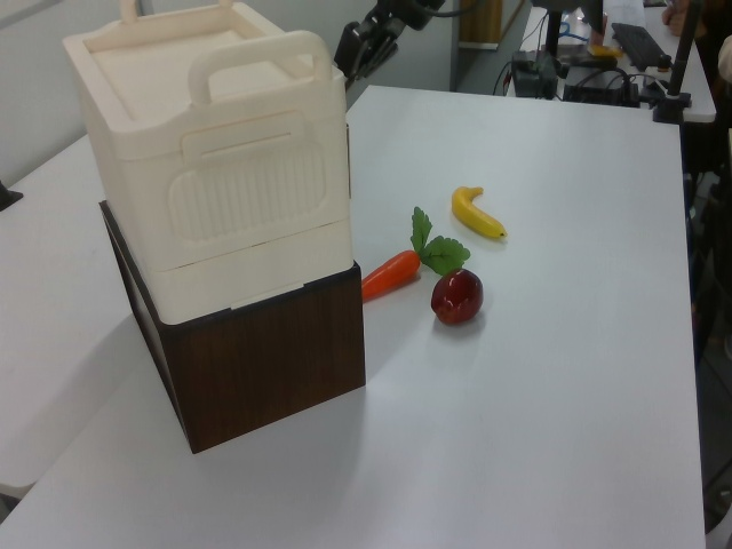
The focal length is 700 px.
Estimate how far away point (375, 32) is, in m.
0.77
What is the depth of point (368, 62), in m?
0.81
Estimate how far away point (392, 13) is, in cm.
76.3
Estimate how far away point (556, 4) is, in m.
0.69
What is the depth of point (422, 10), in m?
0.77
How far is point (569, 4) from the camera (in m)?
0.68
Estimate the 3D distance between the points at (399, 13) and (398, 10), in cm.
0.3
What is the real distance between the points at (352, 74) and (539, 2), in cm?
22.8
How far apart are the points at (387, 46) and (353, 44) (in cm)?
6.5
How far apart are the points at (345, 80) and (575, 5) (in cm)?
27.3
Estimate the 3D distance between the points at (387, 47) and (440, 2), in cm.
8.1
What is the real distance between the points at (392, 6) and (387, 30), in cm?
3.3
